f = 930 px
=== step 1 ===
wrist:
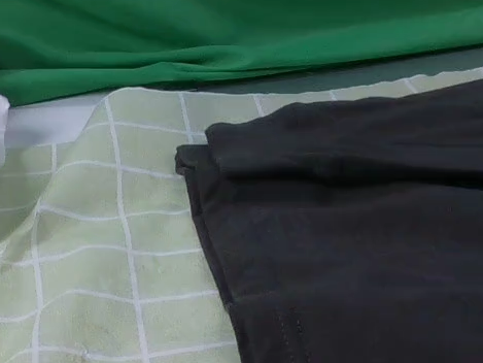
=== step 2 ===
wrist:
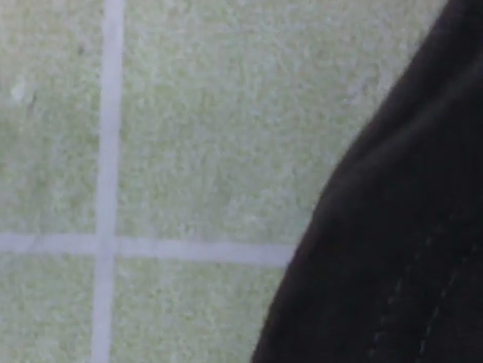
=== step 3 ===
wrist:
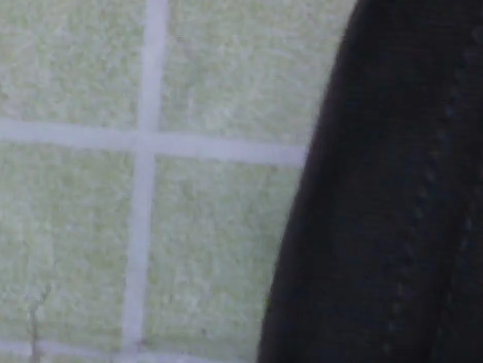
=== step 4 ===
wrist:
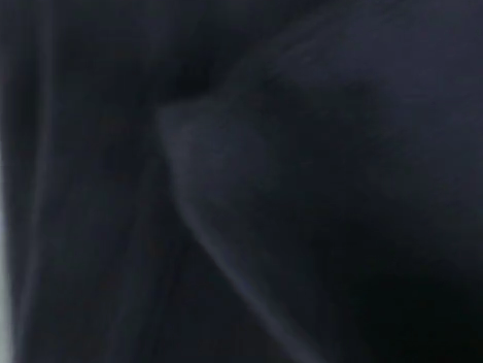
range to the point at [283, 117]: 5 inches
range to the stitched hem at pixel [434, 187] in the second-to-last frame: 5 inches
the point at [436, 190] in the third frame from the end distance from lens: 4 inches
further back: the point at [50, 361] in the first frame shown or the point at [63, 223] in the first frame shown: The point at [63, 223] in the first frame shown
